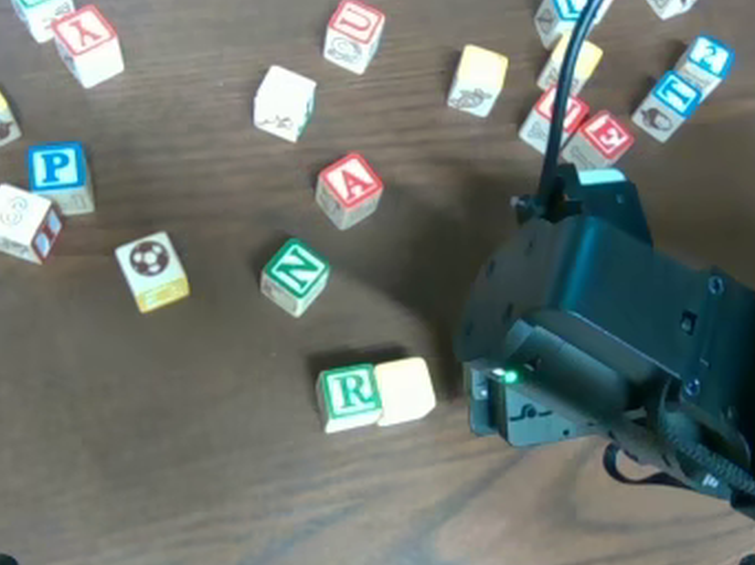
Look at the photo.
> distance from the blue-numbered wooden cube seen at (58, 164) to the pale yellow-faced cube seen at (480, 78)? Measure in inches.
Just about 10.6 inches.
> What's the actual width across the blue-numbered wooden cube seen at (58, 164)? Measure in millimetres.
I'd say 32 millimetres.
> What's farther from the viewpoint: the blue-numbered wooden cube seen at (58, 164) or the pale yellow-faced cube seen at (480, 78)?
The pale yellow-faced cube is deeper.
